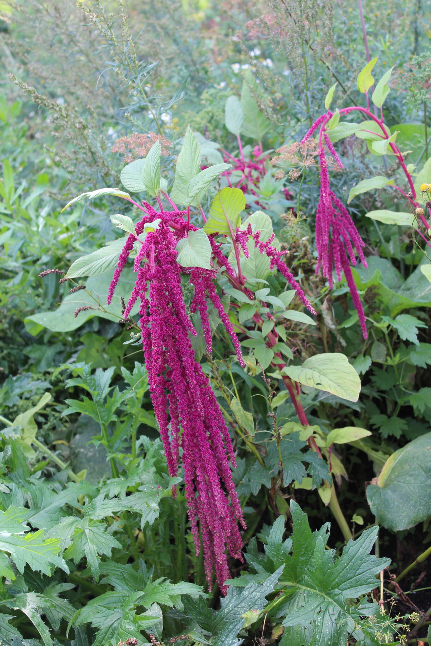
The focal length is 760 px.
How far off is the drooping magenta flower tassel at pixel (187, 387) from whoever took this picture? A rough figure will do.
roughly 92 cm

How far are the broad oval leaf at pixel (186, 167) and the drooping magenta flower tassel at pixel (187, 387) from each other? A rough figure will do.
roughly 27 cm

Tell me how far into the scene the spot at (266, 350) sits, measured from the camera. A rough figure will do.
roughly 106 cm

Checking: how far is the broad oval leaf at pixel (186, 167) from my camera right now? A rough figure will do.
roughly 94 cm

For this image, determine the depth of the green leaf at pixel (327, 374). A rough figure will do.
roughly 102 cm

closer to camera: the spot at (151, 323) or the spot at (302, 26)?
the spot at (151, 323)

